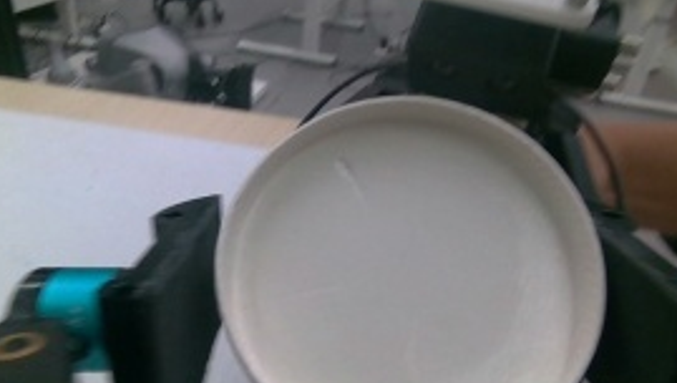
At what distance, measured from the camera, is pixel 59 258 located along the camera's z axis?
1.112 ft

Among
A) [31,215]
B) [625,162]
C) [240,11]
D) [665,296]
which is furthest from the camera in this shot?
[240,11]

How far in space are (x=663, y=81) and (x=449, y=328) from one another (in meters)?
3.44

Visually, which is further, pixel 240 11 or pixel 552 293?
pixel 240 11

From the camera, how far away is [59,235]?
0.36 metres

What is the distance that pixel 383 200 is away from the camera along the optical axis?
9.0cm

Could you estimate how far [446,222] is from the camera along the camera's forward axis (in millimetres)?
89

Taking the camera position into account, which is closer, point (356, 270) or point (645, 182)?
point (356, 270)

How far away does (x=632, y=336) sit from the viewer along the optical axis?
0.266 feet

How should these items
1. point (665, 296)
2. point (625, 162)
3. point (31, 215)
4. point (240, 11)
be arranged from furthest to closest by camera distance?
point (240, 11)
point (31, 215)
point (625, 162)
point (665, 296)

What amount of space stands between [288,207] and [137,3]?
134.32 inches

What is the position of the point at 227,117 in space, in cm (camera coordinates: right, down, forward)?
(-11.5, -7.7, 57.7)

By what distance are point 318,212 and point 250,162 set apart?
0.39 meters

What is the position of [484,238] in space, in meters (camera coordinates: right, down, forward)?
(0.024, 0.008, 0.089)

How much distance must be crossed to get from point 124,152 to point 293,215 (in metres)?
0.42

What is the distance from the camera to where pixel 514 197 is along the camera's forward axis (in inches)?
3.58

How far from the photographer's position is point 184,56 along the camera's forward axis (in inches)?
75.56

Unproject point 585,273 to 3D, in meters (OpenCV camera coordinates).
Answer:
(0.038, 0.013, 0.084)

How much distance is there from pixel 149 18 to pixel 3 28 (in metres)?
1.82

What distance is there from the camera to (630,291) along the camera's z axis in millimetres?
82

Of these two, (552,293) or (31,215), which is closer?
(552,293)

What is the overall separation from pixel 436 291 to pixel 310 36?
270.8 cm

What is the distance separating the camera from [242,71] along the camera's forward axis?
6.251 feet
